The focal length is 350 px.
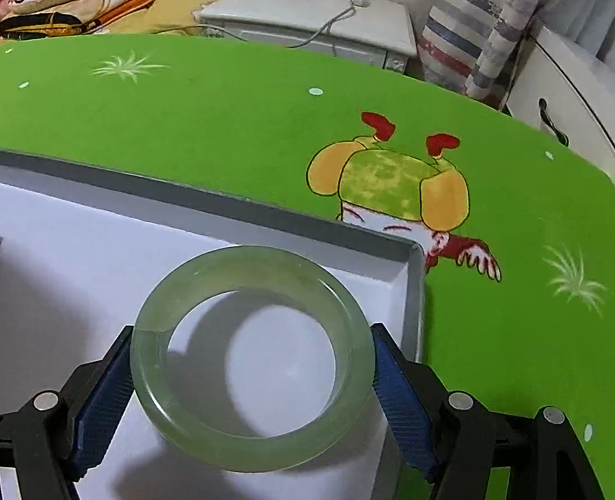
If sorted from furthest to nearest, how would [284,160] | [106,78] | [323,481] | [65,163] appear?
[106,78], [284,160], [65,163], [323,481]

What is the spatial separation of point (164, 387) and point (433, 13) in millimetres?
927

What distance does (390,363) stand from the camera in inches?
3.83

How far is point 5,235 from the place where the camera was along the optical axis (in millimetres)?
137

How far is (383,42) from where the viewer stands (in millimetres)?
676

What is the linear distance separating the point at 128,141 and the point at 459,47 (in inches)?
30.49

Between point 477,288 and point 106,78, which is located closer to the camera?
point 477,288

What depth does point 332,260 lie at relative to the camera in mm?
151

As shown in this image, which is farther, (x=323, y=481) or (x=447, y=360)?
(x=447, y=360)

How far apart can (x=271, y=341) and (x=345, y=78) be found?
0.715 ft

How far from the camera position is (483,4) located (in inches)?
22.06

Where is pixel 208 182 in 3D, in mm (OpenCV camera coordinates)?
(-53, -37, 180)

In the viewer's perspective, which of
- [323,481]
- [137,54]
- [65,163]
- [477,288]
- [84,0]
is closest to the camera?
[323,481]

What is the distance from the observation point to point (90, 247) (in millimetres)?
143

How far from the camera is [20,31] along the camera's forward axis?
0.593 meters

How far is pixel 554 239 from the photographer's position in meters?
0.199

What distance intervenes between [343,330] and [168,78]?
0.232m

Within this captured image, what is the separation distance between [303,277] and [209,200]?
5.3 centimetres

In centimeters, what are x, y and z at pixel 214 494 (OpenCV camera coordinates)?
(-3.0, 9.0, 10.1)

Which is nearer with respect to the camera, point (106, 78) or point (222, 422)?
point (222, 422)

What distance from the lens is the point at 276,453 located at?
0.278 feet

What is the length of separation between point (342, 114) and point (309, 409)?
188mm

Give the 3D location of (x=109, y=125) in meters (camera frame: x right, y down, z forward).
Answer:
(-0.131, -0.085, 0.197)
